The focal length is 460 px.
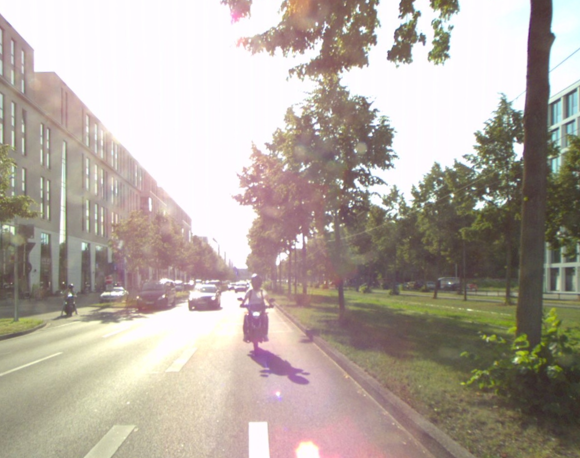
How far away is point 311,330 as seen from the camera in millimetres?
13036

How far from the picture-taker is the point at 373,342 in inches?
429

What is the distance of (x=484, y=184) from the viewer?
25.3 meters

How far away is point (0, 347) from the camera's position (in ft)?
38.5

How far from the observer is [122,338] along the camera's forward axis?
1352cm

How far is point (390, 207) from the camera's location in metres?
46.0

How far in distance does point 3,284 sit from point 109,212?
105ft

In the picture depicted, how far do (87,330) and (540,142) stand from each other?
15772 millimetres

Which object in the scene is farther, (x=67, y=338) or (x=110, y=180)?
(x=110, y=180)

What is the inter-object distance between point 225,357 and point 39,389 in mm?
4013

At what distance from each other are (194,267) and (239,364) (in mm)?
56670

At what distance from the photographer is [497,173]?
25202 mm

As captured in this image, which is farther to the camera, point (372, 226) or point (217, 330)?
point (372, 226)

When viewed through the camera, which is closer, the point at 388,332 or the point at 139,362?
the point at 139,362

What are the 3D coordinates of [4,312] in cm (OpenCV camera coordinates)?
(-1729, 498, 2538)

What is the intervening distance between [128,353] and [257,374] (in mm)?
4328

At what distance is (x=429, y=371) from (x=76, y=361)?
726 centimetres

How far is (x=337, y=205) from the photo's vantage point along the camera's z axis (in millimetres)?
13756

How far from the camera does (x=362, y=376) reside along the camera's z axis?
23.3 feet

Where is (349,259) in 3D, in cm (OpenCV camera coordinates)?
(791, 449, 6443)

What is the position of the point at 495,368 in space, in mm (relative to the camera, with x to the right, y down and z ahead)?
(2184, 1524, 5035)

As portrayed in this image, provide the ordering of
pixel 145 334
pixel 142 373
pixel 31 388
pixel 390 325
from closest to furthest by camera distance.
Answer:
pixel 31 388 < pixel 142 373 < pixel 145 334 < pixel 390 325

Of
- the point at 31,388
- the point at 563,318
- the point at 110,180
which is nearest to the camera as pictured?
the point at 31,388
